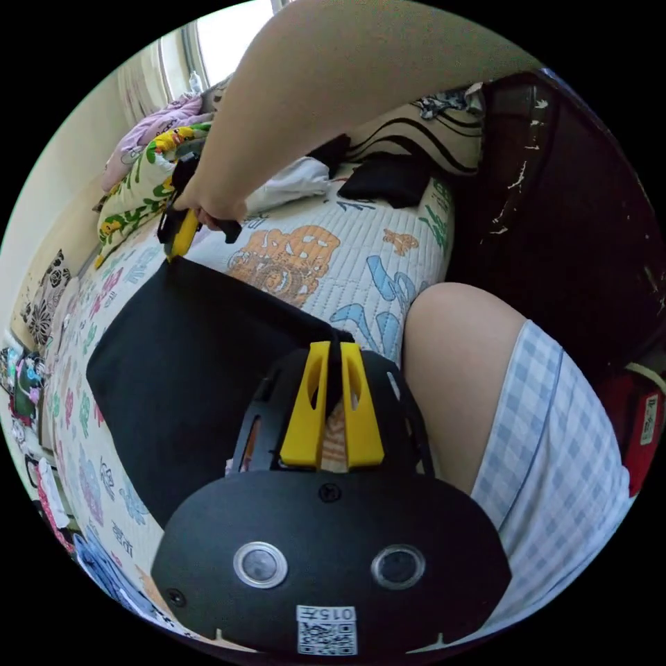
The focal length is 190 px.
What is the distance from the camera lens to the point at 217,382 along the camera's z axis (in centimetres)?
20.6

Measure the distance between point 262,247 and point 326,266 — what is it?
0.464ft

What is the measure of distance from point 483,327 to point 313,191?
0.432 m

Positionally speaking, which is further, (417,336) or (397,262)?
(397,262)

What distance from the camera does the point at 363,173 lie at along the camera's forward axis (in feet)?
1.337

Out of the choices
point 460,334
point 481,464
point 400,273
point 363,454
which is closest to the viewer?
point 363,454

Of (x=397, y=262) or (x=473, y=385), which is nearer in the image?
(x=473, y=385)

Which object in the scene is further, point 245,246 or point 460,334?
point 245,246

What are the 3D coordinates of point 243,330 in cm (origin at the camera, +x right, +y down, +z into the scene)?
(-11.7, -1.2, 23.3)

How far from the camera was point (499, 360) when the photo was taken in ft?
0.430

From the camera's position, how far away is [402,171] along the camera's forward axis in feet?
1.262

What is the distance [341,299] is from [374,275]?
0.066 meters

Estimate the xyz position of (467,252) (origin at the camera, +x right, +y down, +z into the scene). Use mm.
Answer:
(338, -222, 398)

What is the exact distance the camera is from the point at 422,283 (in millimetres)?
282

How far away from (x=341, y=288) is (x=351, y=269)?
0.040m

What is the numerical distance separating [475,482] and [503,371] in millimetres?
102

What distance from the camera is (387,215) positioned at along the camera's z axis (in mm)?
342

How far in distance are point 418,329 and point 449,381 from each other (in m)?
0.072

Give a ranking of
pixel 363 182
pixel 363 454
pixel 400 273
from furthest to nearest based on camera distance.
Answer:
pixel 363 182 → pixel 400 273 → pixel 363 454

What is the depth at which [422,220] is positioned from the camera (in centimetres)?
34.5

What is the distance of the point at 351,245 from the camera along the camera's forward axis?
0.303 m

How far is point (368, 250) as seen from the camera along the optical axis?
29.6 centimetres

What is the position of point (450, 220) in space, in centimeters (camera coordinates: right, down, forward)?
(32.8, -33.8, 43.4)
